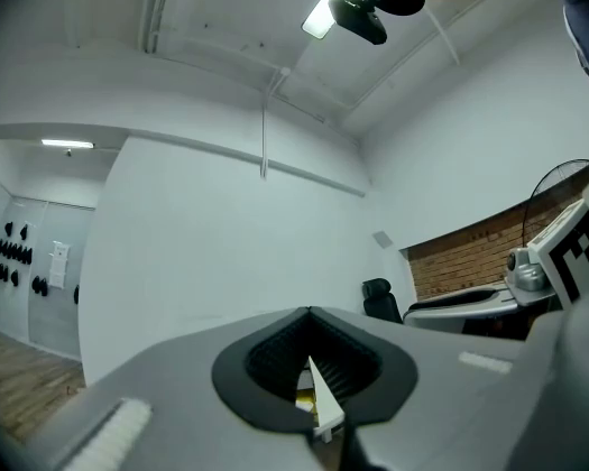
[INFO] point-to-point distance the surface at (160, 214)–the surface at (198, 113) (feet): 2.9
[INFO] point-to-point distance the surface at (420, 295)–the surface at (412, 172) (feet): 4.5
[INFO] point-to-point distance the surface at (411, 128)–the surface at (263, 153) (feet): 5.9
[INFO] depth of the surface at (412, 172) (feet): 5.1
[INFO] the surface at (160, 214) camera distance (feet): 2.7
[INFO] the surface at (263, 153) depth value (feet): 4.2
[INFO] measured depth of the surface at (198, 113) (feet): 3.5
